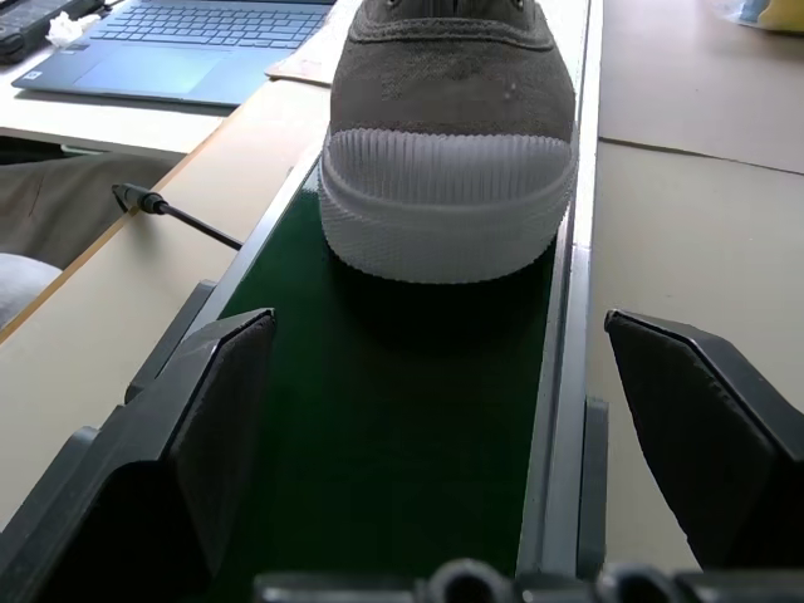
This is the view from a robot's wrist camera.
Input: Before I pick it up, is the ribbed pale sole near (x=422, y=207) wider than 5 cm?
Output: no
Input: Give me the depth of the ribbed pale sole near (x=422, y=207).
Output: 11.3 cm
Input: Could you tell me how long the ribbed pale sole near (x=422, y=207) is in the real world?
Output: 6.3 cm
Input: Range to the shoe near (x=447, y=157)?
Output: 10.8 cm
